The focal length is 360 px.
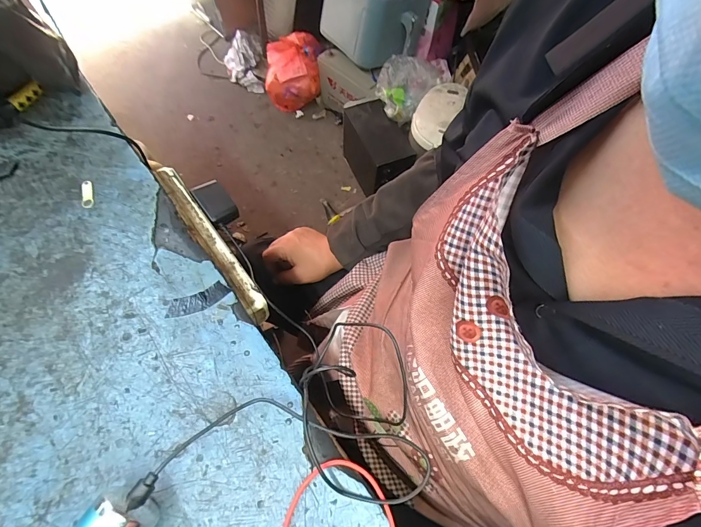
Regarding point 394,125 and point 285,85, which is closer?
point 394,125

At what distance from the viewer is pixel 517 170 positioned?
0.694 ft

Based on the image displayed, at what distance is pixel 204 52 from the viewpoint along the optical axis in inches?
72.50

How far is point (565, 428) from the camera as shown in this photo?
206mm

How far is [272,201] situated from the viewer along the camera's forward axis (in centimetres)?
135.6

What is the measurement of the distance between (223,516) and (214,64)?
6.447 feet

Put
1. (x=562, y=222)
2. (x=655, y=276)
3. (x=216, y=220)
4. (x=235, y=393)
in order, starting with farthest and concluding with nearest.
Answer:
1. (x=216, y=220)
2. (x=235, y=393)
3. (x=562, y=222)
4. (x=655, y=276)

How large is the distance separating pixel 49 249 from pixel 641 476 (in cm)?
47.2

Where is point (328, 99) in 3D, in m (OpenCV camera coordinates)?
(-0.096, -0.696, 1.532)

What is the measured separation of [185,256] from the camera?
13.55 inches

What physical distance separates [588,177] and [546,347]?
10.0 centimetres

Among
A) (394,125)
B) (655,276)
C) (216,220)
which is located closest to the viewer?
(655,276)

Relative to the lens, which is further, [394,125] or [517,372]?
[394,125]

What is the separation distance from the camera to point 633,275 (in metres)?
0.178

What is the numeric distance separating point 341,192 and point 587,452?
1.240m

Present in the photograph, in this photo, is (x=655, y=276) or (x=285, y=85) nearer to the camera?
(x=655, y=276)

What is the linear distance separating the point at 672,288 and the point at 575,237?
0.171 feet

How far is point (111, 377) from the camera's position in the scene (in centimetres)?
29.5

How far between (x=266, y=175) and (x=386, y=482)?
1.235m

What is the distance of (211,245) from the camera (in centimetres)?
38.3

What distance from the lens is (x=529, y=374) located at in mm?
224

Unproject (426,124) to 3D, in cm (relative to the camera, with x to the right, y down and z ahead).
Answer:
(23.2, -42.2, 109.4)

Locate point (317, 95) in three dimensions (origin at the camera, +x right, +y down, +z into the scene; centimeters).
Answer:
(-14.0, -72.4, 155.0)
